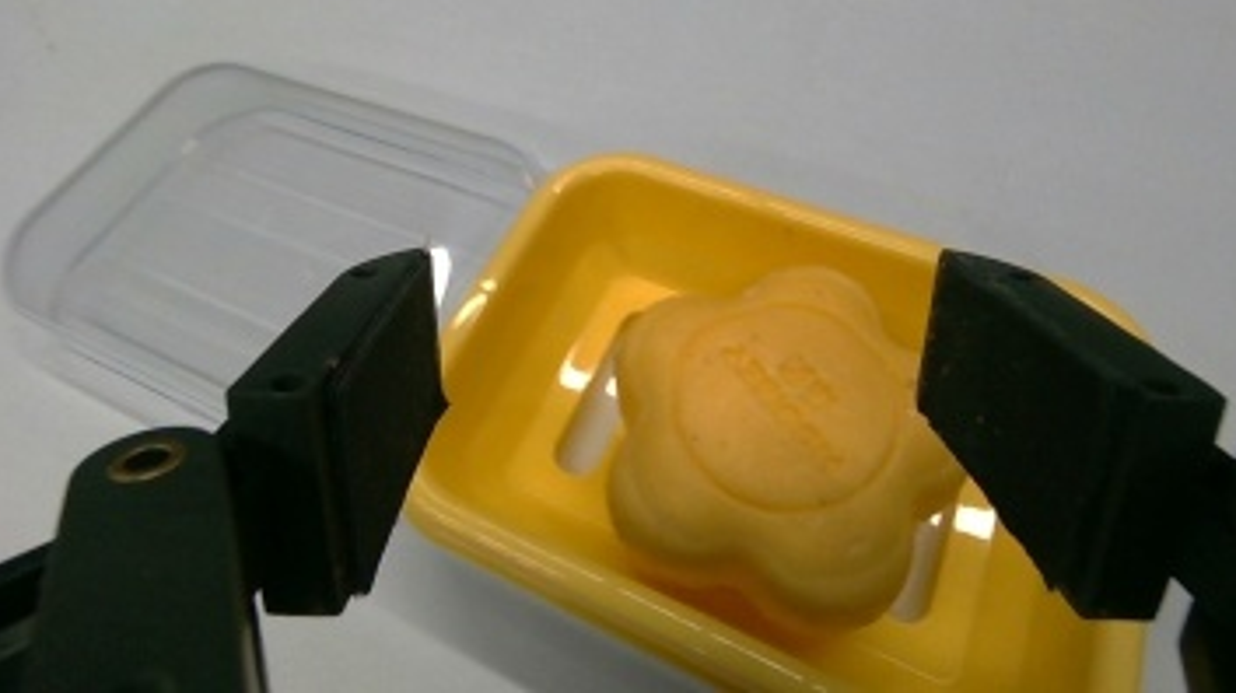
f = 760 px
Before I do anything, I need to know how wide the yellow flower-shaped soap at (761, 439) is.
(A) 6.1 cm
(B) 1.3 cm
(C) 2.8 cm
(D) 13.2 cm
A
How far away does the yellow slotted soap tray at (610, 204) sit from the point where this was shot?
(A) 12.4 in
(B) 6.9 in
B
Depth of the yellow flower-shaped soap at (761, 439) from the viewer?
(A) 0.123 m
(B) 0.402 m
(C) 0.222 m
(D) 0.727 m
A
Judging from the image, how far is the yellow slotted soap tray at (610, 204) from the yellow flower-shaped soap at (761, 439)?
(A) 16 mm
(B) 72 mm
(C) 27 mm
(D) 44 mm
B
